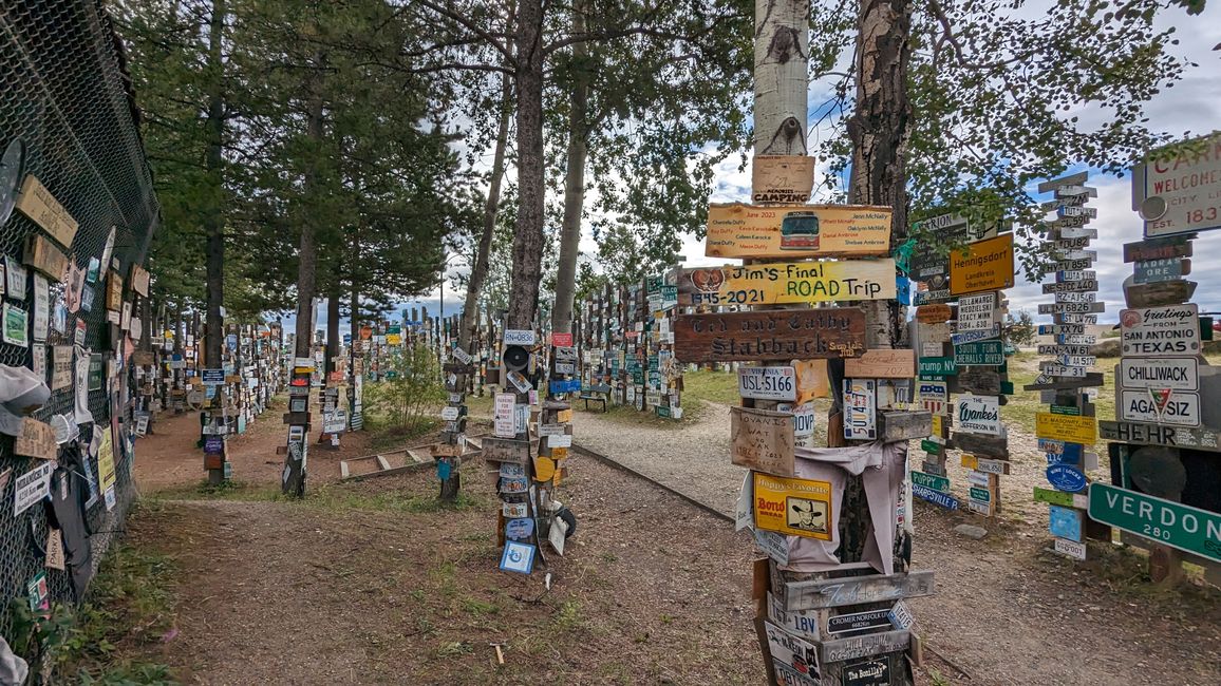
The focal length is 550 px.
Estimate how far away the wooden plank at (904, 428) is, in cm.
278.5
